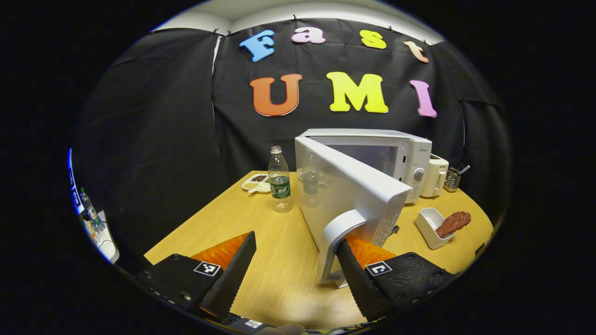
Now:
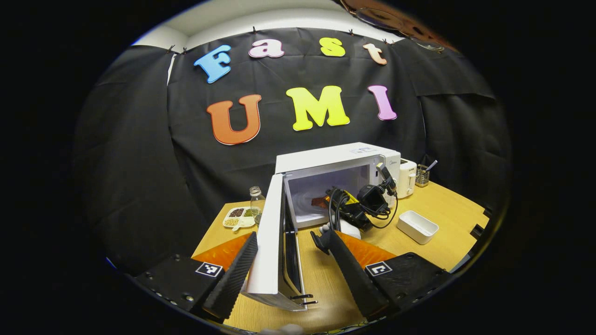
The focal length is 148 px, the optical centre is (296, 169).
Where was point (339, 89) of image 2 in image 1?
[379, 78]
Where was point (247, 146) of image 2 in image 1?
[283, 119]
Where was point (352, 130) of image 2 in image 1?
[389, 121]
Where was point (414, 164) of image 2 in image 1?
[446, 163]
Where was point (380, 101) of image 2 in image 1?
[421, 96]
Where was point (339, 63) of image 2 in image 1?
[380, 54]
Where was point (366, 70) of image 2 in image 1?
[408, 65]
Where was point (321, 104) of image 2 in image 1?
[360, 89]
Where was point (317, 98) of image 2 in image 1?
[357, 84]
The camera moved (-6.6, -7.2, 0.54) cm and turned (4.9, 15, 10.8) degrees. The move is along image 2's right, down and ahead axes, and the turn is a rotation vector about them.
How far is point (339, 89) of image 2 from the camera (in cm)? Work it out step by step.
Same point in image 1: (379, 78)
Lens distortion: too large to triangulate
Depth ≈ 80.0 cm
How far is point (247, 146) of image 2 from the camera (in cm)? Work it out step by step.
Same point in image 1: (283, 119)
Lens distortion: too large to triangulate
Depth ≈ 76.3 cm
